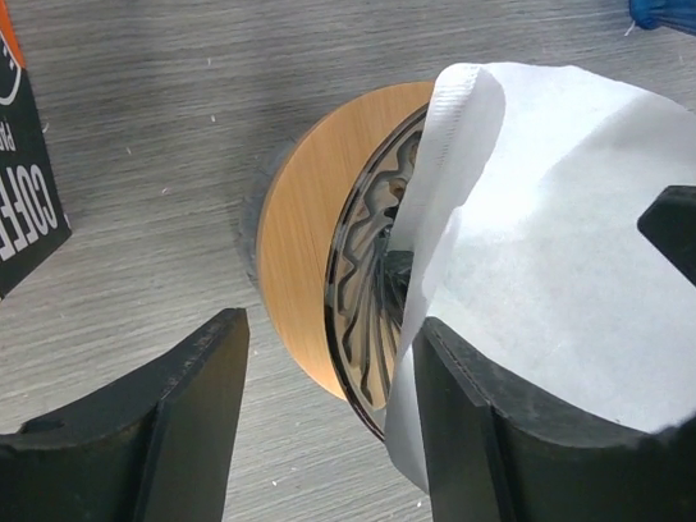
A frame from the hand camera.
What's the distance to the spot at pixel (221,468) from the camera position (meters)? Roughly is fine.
0.12 m
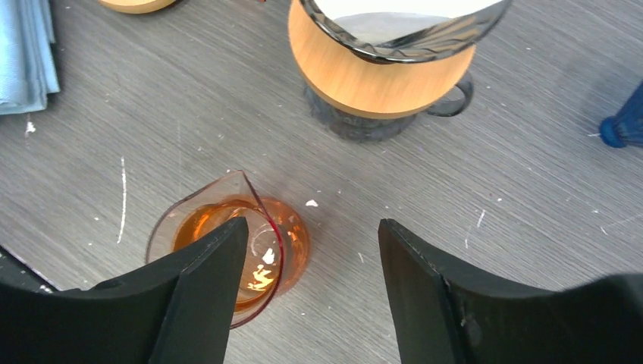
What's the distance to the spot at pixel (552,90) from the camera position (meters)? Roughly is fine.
0.31 m
